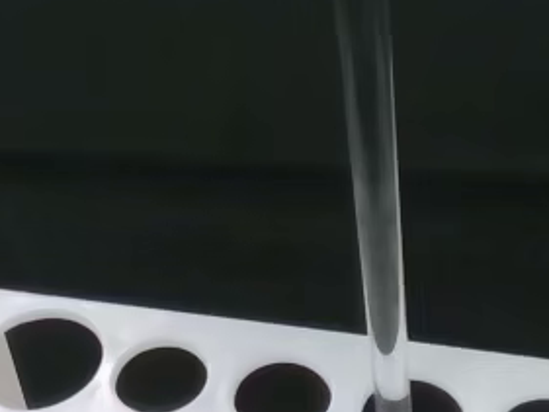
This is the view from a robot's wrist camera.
Depth check: which is nearer the camera, point 208,129 or point 514,254? Answer in a sentence. Checking point 208,129 against point 514,254, the one with less depth is point 514,254.
From the camera, how far is point 419,286 in centimeters? Roughly is fine. Answer in a sentence. The scene depth at point 419,286 is 42 centimeters.
between point 448,293 and point 415,108 which is further from camera
Answer in a sentence. Of point 448,293 and point 415,108, the one farther from the camera is point 415,108.
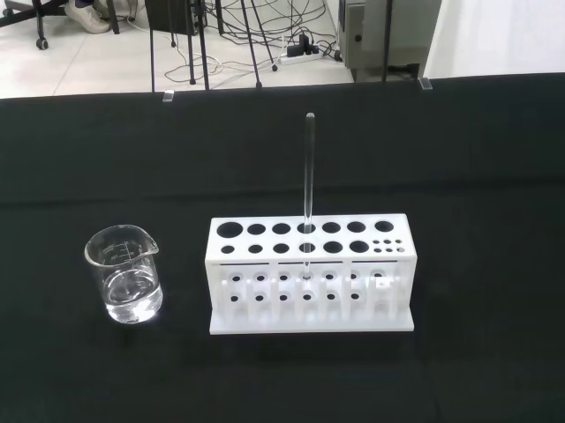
Depth check: which is nearer the camera, the white test tube rack at 310,272 or point 67,26? Answer in a sentence. Checking the white test tube rack at 310,272 against point 67,26, the one with less depth is the white test tube rack at 310,272.
From the camera, how far is point 539,74 in centimeters? Roughly is fine. Answer in a sentence. The scene depth at point 539,74 is 107 centimeters.
between point 416,359 and point 497,139 which is further from camera
Answer in a sentence. Of point 416,359 and point 497,139, the one farther from the camera is point 497,139.
